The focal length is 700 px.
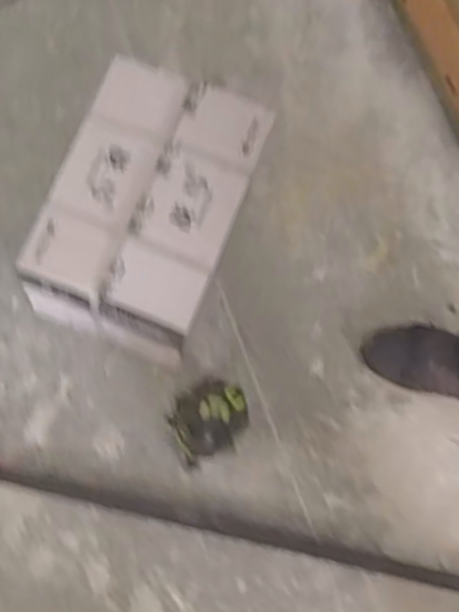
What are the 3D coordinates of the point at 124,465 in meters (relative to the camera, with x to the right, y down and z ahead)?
(-0.159, 0.242, 1.036)

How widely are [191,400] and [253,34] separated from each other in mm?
737

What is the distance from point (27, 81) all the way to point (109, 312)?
1.754 ft

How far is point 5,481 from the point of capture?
1000 millimetres

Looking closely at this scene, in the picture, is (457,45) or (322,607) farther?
(457,45)

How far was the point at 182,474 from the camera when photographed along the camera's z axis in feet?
3.440

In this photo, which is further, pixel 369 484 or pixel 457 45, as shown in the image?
pixel 457 45

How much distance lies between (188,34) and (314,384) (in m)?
0.672

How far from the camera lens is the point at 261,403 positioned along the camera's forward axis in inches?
44.09

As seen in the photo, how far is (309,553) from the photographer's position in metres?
1.036

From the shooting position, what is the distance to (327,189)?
1.267 meters

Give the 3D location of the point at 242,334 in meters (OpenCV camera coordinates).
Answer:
(0.018, 0.048, 1.151)

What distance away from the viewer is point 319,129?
4.260 feet

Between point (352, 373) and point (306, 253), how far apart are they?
211 millimetres

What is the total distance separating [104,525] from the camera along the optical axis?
1017mm

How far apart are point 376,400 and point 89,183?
554 mm

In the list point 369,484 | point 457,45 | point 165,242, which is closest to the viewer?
point 165,242

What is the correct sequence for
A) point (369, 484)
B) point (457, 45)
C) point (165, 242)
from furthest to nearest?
1. point (457, 45)
2. point (369, 484)
3. point (165, 242)

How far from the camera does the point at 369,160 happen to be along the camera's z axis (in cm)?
129.5

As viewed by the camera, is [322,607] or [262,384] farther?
[262,384]

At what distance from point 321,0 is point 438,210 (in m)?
0.443

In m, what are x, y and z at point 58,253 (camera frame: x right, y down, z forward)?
(-0.231, -0.069, 0.934)

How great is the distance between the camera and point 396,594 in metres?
1.039
